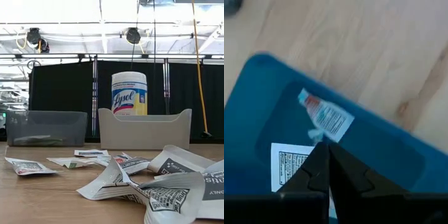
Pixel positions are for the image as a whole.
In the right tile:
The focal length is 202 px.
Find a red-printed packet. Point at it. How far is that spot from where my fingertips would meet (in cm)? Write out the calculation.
Where the fingertips would meet: at (325, 149), depth ≈ 11.0 cm
Red-printed packet: at (325, 116), depth ≈ 20.6 cm
Ahead = object depth - fingertip depth = 20.6 - 11.0 = 9.6 cm
Right of the fingertips ≈ 0.9 cm
Down from the fingertips ≈ -1.6 cm
Total distance = √(ahead² + right² + down²) = √(9.6² + 0.9² + (-1.6)²) = 9.8 cm
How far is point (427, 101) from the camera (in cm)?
17.8
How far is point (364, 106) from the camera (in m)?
0.199
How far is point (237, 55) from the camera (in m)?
0.256
